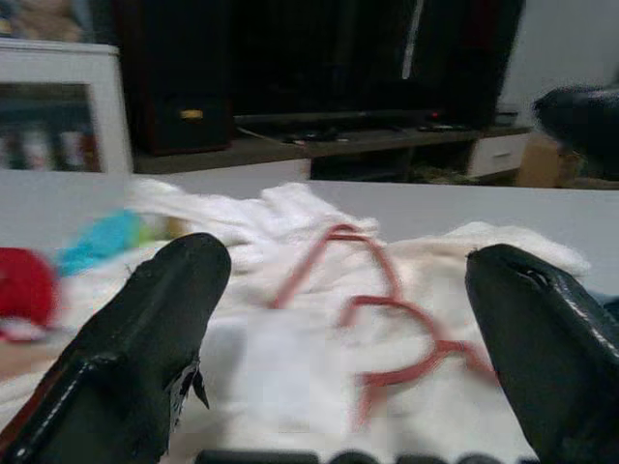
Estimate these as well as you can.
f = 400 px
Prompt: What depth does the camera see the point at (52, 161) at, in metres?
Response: 1.045 metres.

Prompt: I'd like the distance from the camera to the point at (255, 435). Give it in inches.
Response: 5.6 inches.

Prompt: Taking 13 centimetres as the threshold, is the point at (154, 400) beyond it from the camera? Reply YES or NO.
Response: NO.

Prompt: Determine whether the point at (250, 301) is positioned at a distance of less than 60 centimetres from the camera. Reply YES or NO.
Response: YES.

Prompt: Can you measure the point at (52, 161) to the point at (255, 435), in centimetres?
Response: 115.9 centimetres.

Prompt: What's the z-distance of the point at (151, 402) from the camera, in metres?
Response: 0.066 metres.

